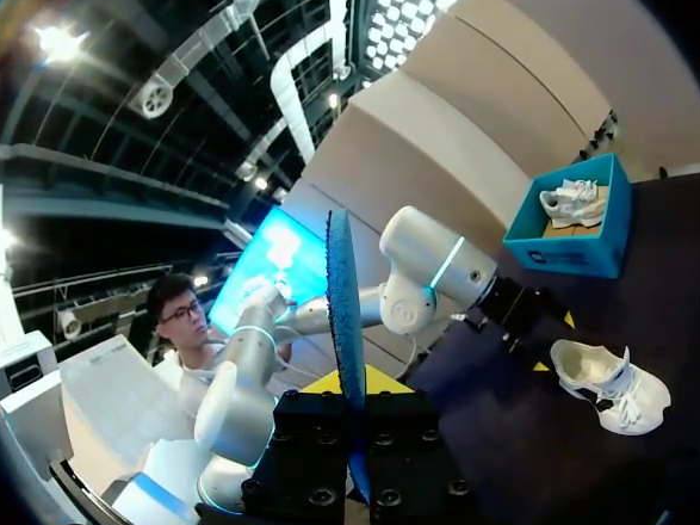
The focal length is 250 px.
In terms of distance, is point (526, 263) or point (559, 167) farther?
point (559, 167)

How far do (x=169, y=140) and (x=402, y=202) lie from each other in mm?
5264

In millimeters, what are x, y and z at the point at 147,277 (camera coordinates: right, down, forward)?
(-5511, 320, 5181)

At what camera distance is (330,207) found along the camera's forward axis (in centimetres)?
191.6

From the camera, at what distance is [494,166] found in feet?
5.611

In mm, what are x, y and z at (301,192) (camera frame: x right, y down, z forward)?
(-386, -552, 1911)

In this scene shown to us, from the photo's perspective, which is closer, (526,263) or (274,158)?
(526,263)

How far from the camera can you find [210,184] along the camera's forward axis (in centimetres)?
613.0

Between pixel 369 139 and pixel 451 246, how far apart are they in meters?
1.517

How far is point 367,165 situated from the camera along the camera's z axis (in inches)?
67.60

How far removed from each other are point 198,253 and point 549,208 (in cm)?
811.8

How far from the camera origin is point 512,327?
0.322 meters

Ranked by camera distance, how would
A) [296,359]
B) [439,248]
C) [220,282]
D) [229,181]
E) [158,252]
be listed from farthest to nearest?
[220,282] > [229,181] > [158,252] > [296,359] > [439,248]

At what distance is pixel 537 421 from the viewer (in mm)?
328

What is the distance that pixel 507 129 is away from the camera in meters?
1.678

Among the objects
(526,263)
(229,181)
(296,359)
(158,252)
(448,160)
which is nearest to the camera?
(526,263)

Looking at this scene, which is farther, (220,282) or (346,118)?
(220,282)

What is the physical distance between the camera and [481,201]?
1.582m

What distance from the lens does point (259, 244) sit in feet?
5.485

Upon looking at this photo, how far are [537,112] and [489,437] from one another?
2.426m

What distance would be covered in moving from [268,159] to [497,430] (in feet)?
24.556

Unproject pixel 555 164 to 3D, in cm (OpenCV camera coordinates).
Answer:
(191.3, -96.4, 164.4)

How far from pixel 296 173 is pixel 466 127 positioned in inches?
254.65
